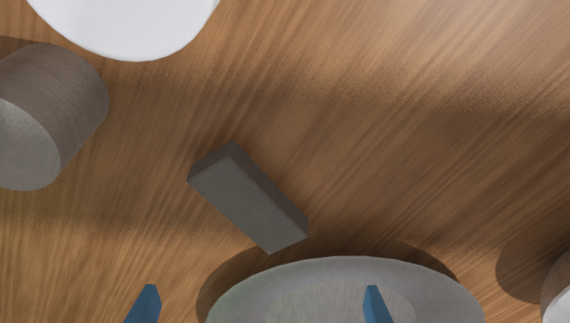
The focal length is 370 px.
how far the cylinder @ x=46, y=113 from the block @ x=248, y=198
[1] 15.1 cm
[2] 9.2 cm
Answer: 2
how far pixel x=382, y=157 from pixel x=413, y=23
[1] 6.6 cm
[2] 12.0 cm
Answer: 1
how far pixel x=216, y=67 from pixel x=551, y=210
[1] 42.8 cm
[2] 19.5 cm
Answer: 2
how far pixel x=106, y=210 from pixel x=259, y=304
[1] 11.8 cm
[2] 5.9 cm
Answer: 1
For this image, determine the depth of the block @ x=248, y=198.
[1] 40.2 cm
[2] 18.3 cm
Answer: 2
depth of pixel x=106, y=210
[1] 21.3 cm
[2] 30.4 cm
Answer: 1
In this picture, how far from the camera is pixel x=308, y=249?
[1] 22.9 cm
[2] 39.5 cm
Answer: 1
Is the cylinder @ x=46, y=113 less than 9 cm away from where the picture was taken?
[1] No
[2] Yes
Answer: 1
